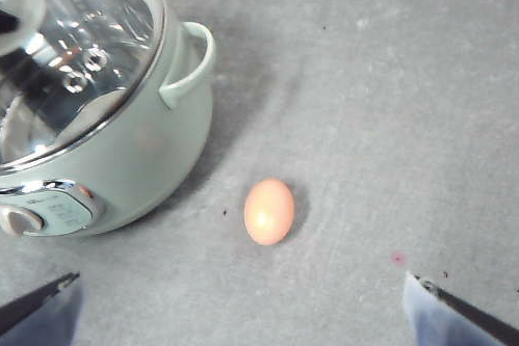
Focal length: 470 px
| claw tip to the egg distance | 9.9 in |
